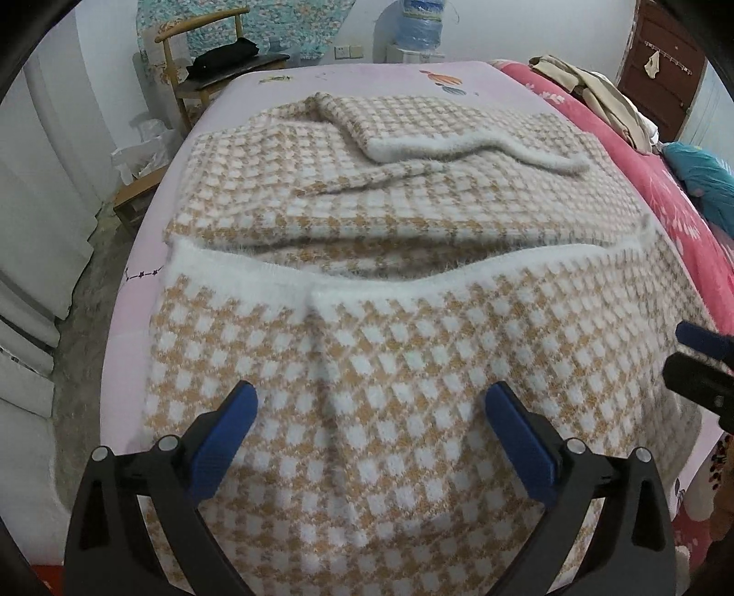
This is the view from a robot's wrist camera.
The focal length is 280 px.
point <515, 215> depth (from camera): 13.2 cm
camera-to-point <288, 518> distance: 8.0 cm
distance from camera to point <235, 88>: 32.8 cm
which farther point <418, 377> vs point <383, 494>: Point <418, 377>
